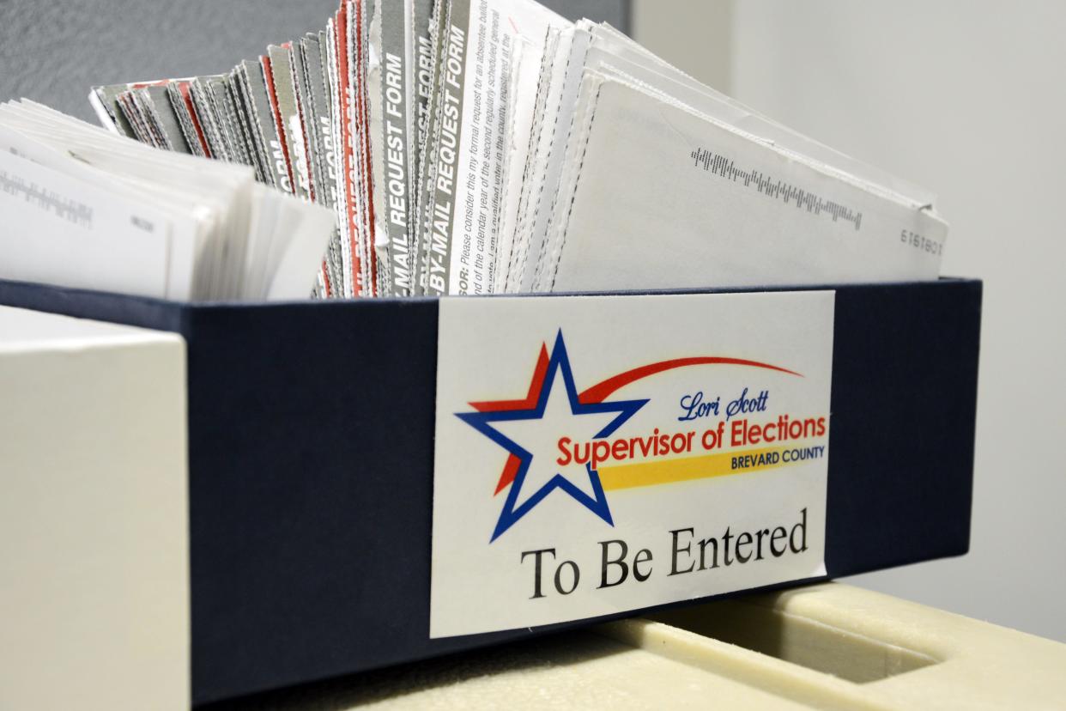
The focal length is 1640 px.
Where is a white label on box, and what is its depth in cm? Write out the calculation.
Position in the image: (625, 451)
Edges: (433, 512), (826, 390)
Span in pixels = √((826 - 433)² + (512 - 390)²) = 412 px
Actual span ≈ 13.3 cm
Distance = focal length × actual span / span in pixels = 1640 × 13.3 / 412 = 52.9 cm
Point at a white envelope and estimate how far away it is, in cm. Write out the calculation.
Position in the image: (713, 207)
Edges: (563, 181), (941, 246)
Span in pixels = √((941 - 563)² + (246 - 181)²) = 384 px
Actual span ≈ 13.2 cm
Distance = focal length × actual span / span in pixels = 1640 × 13.2 / 384 = 56.4 cm
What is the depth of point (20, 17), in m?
0.70
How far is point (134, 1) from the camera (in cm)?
73.8
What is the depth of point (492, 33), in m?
0.58
